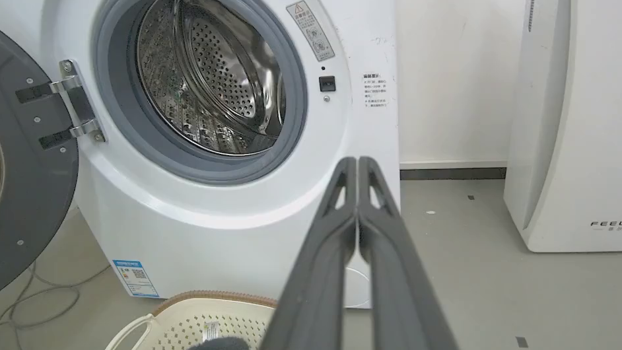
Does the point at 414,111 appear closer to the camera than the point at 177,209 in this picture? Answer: no
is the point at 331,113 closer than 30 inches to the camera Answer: yes
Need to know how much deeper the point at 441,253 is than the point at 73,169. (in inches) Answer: That's about 8.5 inches.
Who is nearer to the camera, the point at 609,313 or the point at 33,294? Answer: It's the point at 609,313.
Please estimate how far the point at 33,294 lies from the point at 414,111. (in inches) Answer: Close to 44.0 inches.
